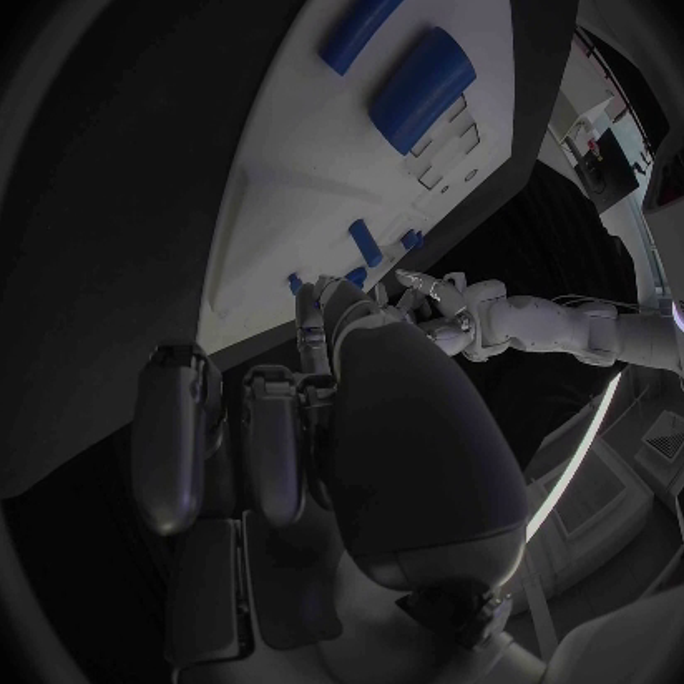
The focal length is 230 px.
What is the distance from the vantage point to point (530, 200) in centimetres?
92.3

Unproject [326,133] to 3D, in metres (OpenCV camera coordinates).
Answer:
(-0.011, -0.103, 0.116)

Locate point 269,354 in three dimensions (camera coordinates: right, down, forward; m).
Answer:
(-0.152, 0.020, 0.459)

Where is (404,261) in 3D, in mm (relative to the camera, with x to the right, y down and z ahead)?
(142, -149, 492)

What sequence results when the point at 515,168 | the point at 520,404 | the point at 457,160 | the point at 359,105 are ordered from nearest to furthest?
1. the point at 359,105
2. the point at 457,160
3. the point at 515,168
4. the point at 520,404

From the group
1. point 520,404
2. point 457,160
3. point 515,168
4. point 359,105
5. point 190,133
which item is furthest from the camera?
point 520,404

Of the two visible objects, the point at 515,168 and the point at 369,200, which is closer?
the point at 369,200

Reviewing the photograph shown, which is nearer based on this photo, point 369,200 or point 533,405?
point 369,200

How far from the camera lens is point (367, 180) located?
17.7 centimetres

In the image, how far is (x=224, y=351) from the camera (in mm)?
299

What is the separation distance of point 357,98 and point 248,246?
10.2cm

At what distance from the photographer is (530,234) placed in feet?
3.31

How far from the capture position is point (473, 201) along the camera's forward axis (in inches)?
15.52

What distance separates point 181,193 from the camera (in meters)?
0.10

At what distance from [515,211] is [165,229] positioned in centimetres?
156.0

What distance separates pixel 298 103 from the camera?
90mm

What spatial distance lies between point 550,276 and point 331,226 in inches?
63.24

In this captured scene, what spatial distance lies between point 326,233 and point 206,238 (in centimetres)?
9.8

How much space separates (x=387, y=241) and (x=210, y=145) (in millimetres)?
273

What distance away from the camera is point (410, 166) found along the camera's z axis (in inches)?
6.70

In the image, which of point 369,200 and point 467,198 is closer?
point 369,200

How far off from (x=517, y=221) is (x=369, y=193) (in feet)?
4.60

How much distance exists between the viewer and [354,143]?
133 mm
